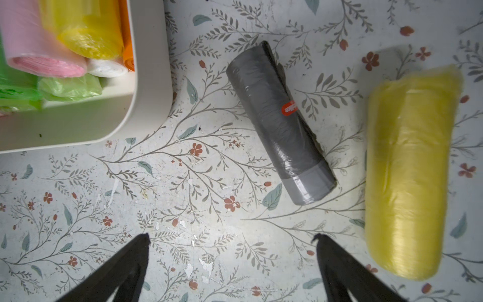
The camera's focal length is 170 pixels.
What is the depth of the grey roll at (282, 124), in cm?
15.9
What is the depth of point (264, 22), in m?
0.192
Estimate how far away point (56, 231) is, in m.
0.255
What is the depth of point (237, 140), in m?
0.204
